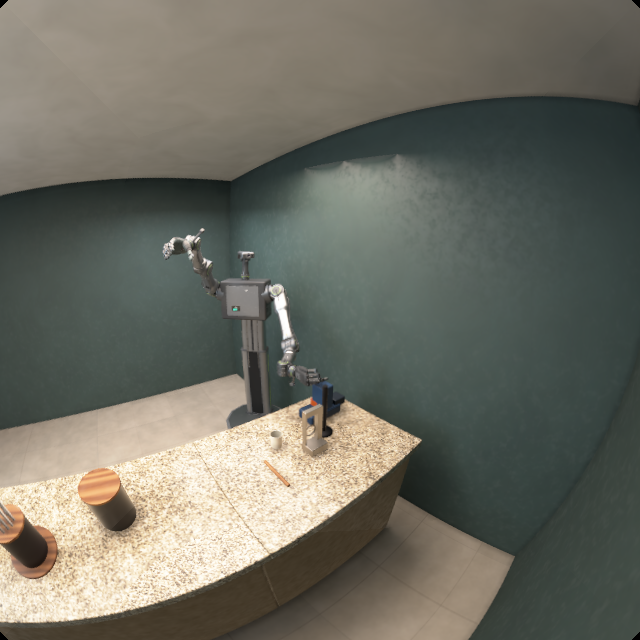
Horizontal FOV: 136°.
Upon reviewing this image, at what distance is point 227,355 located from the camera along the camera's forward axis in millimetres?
3623

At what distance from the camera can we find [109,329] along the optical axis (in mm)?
2457

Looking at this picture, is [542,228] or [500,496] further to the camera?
[500,496]

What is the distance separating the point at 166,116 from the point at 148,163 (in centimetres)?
105.5

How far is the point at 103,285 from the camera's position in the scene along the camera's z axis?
2.320 metres

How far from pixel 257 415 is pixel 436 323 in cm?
184.5

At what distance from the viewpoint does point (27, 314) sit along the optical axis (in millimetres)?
1692

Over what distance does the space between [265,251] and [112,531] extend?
2.546 m

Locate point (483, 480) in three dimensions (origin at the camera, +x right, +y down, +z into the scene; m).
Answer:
(1.001, 0.983, 1.231)

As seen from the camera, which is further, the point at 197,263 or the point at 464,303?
the point at 197,263

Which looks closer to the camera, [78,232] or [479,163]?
[479,163]

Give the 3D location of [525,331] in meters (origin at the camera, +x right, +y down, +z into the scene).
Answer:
(0.980, 0.055, 1.025)

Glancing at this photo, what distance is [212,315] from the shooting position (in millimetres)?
3352

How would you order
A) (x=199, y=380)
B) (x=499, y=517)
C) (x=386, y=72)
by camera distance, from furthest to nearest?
1. (x=199, y=380)
2. (x=499, y=517)
3. (x=386, y=72)

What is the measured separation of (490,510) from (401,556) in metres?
0.652

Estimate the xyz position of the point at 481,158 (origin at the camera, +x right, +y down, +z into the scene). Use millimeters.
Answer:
(809, -809, 1009)

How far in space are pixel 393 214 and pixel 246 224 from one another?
1930 mm

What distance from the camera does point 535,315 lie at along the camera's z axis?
976mm

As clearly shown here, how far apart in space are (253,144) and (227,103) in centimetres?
75.0

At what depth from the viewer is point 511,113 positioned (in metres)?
0.803

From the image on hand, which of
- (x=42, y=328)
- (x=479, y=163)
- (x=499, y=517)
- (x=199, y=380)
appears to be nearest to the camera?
(x=479, y=163)

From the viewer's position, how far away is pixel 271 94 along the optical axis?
1099mm

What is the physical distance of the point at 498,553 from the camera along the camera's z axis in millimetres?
1058
